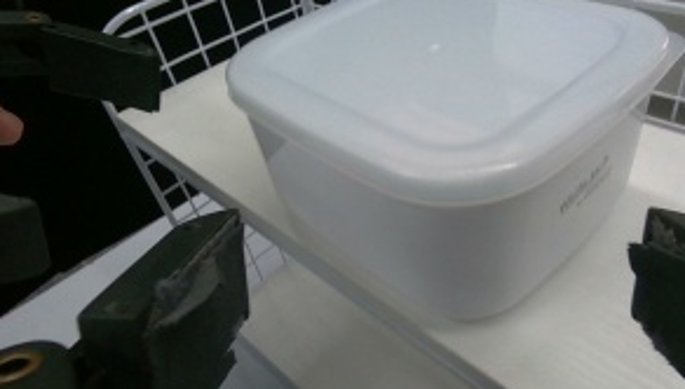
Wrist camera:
In this picture, how far from the camera is pixel (672, 326) in mm?

~76 mm

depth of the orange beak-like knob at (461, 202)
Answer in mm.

Orange beak-like knob not visible

Where along the depth axis is the container at (453, 127), counting from the camera in mm?

~132 mm

